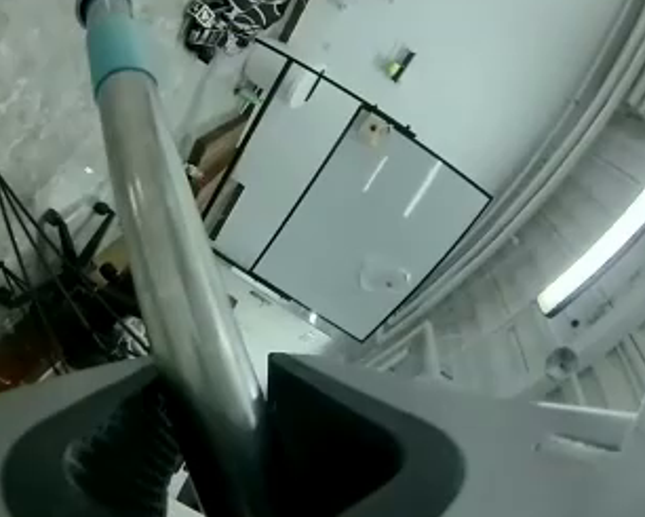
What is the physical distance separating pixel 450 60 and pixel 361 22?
80.3cm

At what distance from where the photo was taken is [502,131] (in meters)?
2.683

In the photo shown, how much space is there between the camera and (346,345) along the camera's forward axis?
4290mm

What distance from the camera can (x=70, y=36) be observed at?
1.656 ft

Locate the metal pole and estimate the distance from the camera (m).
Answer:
(165, 281), 0.092 m

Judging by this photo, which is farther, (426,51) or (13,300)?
(426,51)

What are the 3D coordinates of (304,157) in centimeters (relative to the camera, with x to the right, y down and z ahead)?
(-14.7, -97.5, 300.4)

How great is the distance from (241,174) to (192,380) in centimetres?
333.2

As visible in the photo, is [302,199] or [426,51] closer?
[302,199]

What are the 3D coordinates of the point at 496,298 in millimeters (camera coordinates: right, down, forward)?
(1571, 384, 2917)

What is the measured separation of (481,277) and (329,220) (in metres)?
2.085

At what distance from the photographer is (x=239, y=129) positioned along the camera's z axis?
8.449 ft

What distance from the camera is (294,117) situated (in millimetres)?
2790

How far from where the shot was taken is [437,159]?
1658 millimetres

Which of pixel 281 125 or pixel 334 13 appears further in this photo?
pixel 281 125

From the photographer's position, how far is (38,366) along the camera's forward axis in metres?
1.008

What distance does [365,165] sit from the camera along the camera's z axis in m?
1.679

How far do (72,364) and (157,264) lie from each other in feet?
4.235
